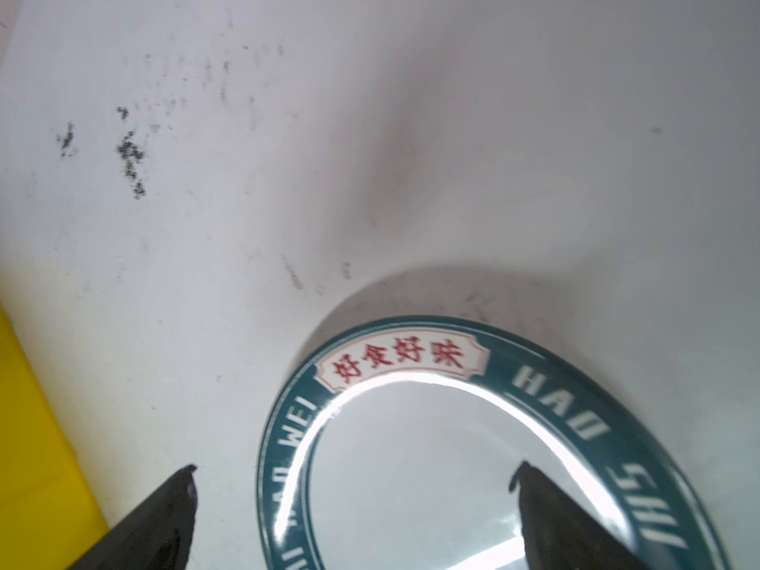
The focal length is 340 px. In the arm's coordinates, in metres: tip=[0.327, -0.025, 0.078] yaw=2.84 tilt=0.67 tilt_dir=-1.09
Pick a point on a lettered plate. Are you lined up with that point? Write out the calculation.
Lettered plate: pixel (411, 415)
Going straight down, the gripper lands at: (424, 412)
Error right in the image ≈ -0.006 m
Error up in the image ≈ -0.003 m
Image right, in the arm's axes = (cos(yaw), sin(yaw)) = (cos(2.84), sin(2.84)) = (-0.955, 0.297)
Image up, in the arm's axes = (-sin(yaw), cos(yaw)) = (-0.297, -0.955)
Move = error right × image right + error up × image up = -0.006 × (-0.955, 0.297) + (-0.003) × (-0.297, -0.955) = (0.007, 0.001) m
Goal = tip + move = (0.327, -0.025) + (0.007, 0.001) = (0.334, -0.024) m
Distance to move = √(0.007² + 0.001²) = 0.007 m
Lined up (within 0.02 m)? 0.007 < 0.02, so yes
